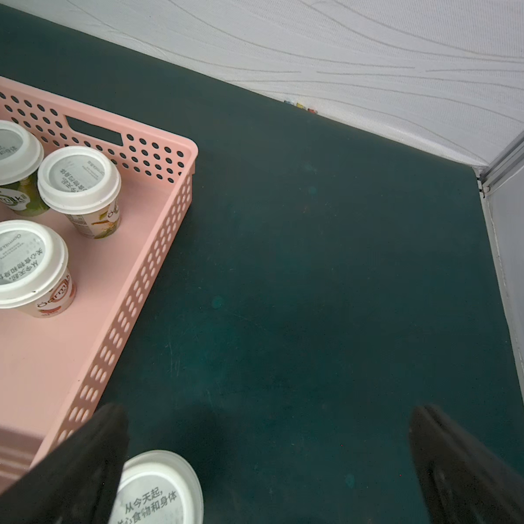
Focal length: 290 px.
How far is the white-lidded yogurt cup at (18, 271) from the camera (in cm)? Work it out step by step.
Physical size ≈ 7.1 cm
Edge pixels: (11, 308), (29, 221)
Size in the image = √((29 - 11)² + (308 - 221)²) = 89 px
Distance = focal length × physical size / size in the image = 290 × 7.1 / 89 = 23.1 cm
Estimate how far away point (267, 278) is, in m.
0.373
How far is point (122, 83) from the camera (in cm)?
49.9
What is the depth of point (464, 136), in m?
0.538
